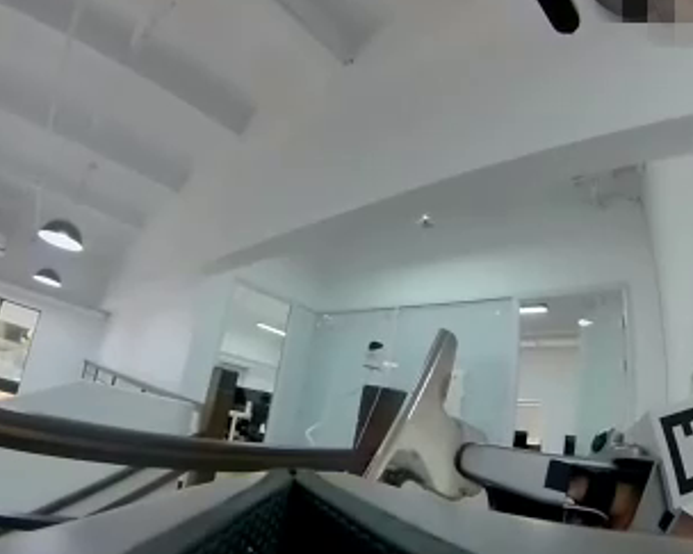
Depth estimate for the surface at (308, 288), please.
I'd estimate 437.1 centimetres.
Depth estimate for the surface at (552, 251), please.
I'd estimate 300.0 centimetres.
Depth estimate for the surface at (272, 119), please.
I'd estimate 290.6 centimetres.
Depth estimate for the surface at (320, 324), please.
I'd estimate 440.5 centimetres.
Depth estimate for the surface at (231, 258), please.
I'd estimate 269.4 centimetres.
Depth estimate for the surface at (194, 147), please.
I'd estimate 353.4 centimetres.
